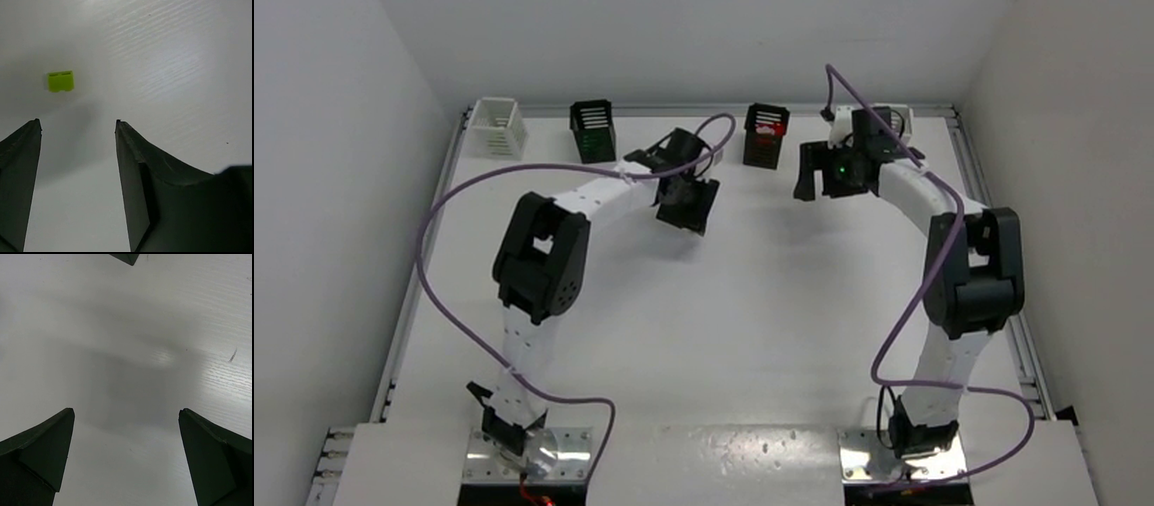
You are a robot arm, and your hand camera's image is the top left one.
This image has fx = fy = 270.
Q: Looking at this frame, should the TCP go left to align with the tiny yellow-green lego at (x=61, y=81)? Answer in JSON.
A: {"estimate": true}
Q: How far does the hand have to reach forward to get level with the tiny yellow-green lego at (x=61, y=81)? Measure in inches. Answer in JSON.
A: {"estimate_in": 1.2}
